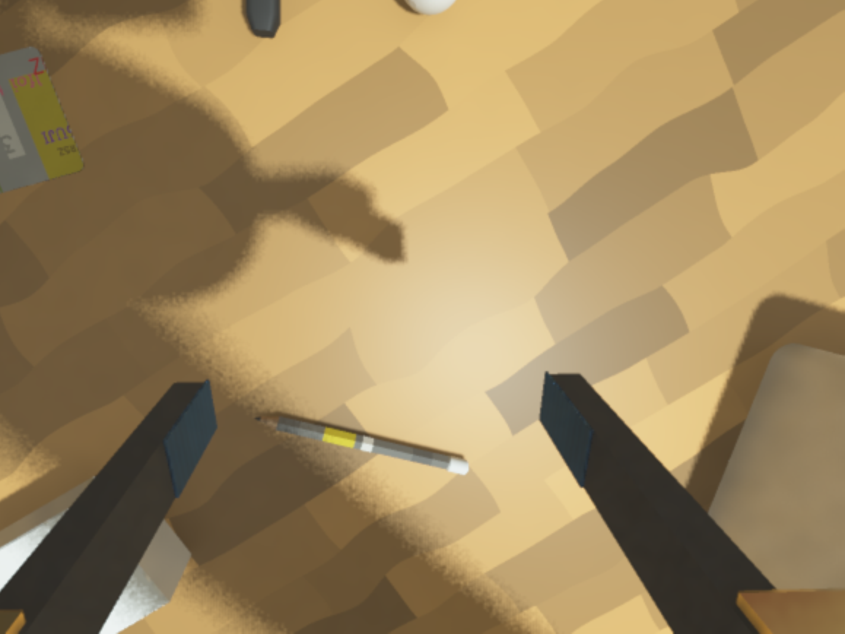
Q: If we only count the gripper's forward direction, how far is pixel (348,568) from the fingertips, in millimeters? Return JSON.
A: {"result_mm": 69}
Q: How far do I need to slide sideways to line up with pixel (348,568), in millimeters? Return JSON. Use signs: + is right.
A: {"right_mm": -16}
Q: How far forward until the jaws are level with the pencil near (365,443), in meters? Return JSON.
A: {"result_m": 0.076}
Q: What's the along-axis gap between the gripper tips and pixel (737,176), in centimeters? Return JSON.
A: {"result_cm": 11.8}
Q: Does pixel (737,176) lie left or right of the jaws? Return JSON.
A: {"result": "right"}
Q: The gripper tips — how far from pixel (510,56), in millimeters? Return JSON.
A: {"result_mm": 173}
